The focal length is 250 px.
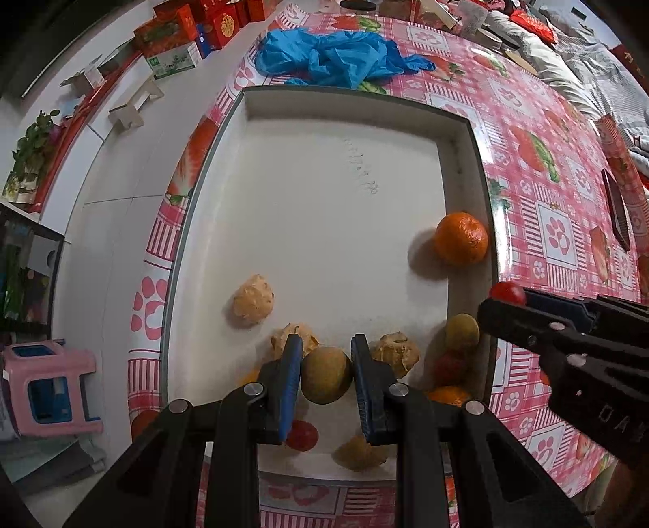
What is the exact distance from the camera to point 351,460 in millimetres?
134

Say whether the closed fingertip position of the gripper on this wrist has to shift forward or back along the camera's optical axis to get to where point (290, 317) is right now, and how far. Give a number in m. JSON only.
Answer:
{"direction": "forward", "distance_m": 0.035}

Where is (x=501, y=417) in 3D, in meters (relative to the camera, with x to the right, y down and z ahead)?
(0.153, 0.122, 0.154)

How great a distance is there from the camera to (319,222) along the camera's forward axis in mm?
180

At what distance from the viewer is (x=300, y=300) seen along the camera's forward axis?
168mm

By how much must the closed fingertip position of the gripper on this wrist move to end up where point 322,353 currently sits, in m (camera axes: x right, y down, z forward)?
(-0.002, 0.000, -0.019)

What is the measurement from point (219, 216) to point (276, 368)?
13.5 centimetres

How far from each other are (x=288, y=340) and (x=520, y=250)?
0.722ft

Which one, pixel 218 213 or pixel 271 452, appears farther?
pixel 218 213

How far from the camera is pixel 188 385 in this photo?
0.494 feet

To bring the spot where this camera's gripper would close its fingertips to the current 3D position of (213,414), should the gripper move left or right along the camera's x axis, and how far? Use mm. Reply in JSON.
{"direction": "left", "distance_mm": 38}

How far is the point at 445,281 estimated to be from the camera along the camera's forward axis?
17.4cm

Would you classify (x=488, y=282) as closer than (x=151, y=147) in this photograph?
Yes

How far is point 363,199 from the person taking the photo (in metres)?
0.184

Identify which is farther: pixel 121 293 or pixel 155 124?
pixel 155 124

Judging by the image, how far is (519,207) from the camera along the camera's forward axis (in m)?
0.194

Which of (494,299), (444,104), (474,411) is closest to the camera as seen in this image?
(474,411)

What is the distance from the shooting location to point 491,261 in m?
0.149

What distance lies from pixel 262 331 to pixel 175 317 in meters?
0.060

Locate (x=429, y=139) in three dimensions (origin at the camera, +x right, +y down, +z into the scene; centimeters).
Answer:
(9.9, -13.2, 20.0)

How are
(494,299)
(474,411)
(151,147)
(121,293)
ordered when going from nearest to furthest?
(474,411)
(494,299)
(121,293)
(151,147)

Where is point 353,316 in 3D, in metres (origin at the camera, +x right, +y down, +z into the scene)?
(0.017, 0.026, 0.167)

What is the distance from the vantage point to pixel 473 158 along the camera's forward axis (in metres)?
0.170

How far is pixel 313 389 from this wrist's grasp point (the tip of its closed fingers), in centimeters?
3.2

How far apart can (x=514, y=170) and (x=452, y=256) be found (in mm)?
170

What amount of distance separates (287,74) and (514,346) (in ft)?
1.212

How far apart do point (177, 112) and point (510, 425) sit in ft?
5.101
